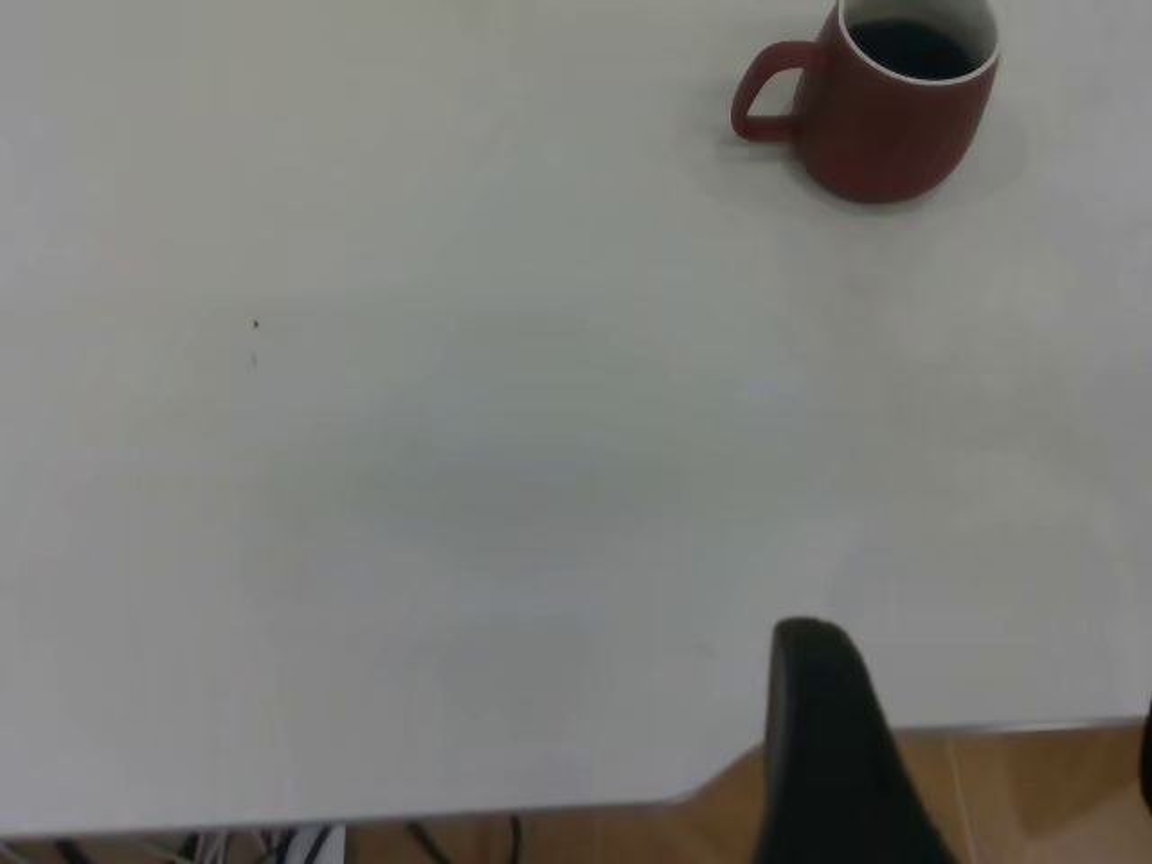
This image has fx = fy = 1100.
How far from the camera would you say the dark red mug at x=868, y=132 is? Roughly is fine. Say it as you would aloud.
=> Fifty-four centimetres
